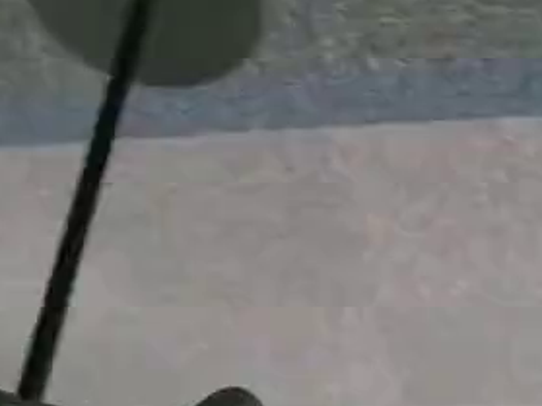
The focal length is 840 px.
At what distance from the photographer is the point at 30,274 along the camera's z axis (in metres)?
1.552

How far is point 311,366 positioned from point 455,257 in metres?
0.508

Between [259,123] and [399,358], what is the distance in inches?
29.97

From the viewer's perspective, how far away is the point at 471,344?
166.9 centimetres

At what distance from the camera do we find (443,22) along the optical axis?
3.327 feet

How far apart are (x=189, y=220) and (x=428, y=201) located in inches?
15.29

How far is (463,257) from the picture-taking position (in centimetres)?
141.9

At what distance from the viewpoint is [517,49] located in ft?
3.397

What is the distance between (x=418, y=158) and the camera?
121.7cm

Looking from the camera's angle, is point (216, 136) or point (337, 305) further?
point (337, 305)

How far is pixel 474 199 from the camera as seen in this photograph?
1.284 m

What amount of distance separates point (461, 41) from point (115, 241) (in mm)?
703

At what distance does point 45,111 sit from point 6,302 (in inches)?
22.55

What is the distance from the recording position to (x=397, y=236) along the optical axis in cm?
138.5

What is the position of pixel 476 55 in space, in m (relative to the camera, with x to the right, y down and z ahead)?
(0.261, -0.185, 1.050)

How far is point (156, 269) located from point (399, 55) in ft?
2.167

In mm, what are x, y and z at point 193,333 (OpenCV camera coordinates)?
(-153, 264, 1708)

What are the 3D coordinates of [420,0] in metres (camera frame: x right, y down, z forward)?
(0.178, -0.237, 0.989)

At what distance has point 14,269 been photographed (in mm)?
1539
